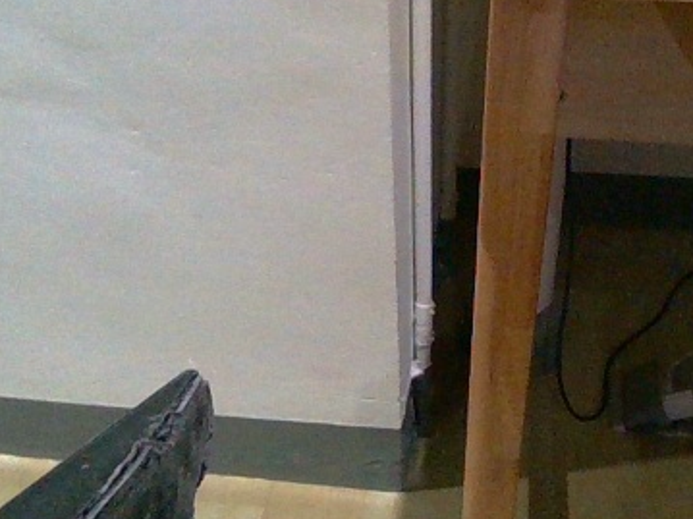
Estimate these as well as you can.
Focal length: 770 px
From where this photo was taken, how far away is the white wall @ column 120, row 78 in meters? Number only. 0.744
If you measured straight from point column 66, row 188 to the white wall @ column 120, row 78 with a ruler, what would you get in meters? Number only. 0.144
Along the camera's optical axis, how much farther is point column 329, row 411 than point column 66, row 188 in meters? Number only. 0.124
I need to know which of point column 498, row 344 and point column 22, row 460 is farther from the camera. point column 22, row 460
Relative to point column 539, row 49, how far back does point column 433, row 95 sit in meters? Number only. 0.443
